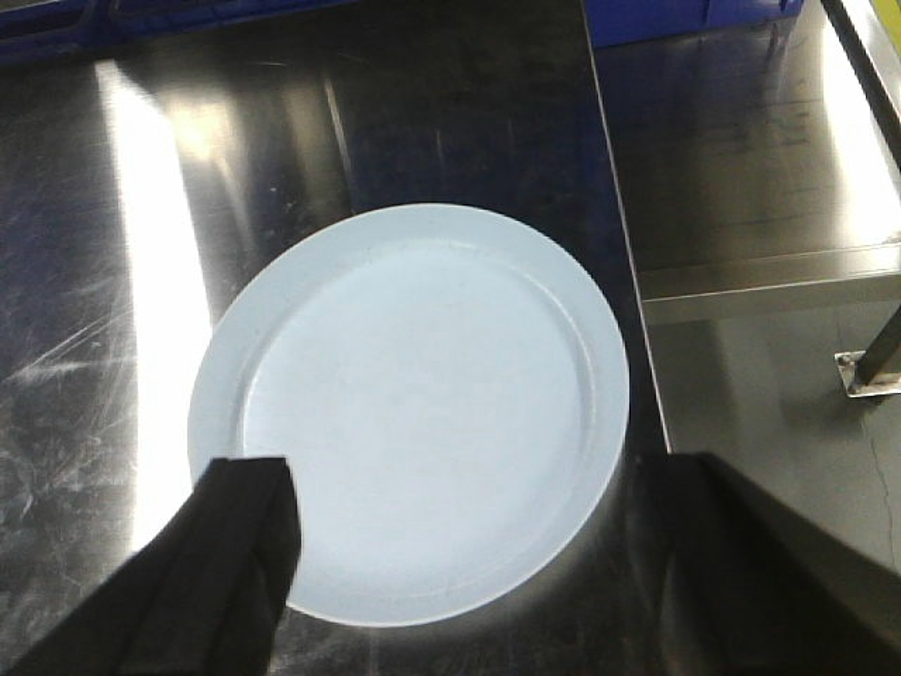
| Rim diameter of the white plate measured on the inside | 170 millimeters |
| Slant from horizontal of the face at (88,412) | 0 degrees |
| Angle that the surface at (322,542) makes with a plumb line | 81 degrees |
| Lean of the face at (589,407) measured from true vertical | 67 degrees |
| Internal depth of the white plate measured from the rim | 13 millimeters |
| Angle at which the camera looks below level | 59 degrees |
